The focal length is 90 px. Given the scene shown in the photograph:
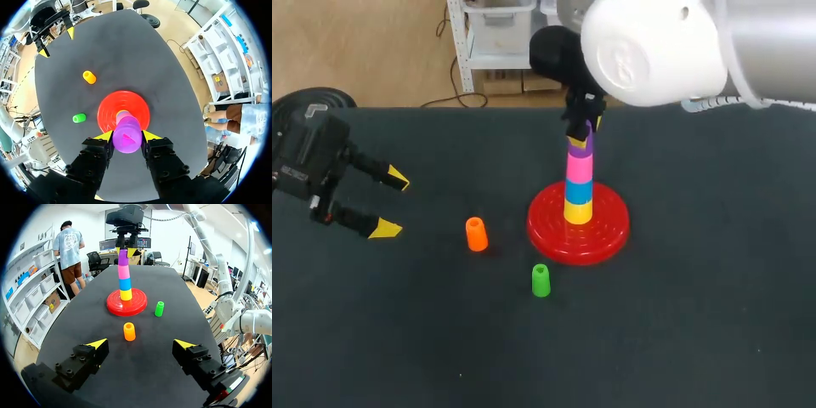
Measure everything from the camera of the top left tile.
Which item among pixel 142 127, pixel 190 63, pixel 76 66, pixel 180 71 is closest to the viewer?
pixel 142 127

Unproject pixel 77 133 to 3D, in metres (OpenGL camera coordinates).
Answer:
(-0.196, -0.126, -0.272)

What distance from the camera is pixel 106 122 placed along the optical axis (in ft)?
0.864

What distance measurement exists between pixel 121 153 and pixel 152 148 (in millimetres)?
258

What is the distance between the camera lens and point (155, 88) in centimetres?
30.8

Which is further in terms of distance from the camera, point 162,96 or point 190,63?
point 190,63

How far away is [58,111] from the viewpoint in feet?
0.887

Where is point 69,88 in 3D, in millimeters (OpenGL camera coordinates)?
(-234, 41, -283)

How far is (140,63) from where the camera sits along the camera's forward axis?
31.2cm

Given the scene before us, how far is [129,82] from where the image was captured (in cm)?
30.3

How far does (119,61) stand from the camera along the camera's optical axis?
1.006 ft

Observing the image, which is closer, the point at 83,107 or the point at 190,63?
the point at 83,107

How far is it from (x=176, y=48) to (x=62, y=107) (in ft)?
5.268

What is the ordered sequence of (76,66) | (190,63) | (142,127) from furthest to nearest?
(190,63)
(76,66)
(142,127)

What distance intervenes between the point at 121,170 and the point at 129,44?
50.5 centimetres

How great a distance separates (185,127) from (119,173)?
325 millimetres

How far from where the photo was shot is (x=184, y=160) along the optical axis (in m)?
0.290

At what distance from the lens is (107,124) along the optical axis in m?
0.263

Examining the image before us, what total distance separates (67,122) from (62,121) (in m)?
0.025

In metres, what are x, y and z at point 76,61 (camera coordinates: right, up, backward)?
(-0.220, 0.154, -0.293)

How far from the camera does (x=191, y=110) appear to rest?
0.312 metres

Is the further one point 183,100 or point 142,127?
point 183,100

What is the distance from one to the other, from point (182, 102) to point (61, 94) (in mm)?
482
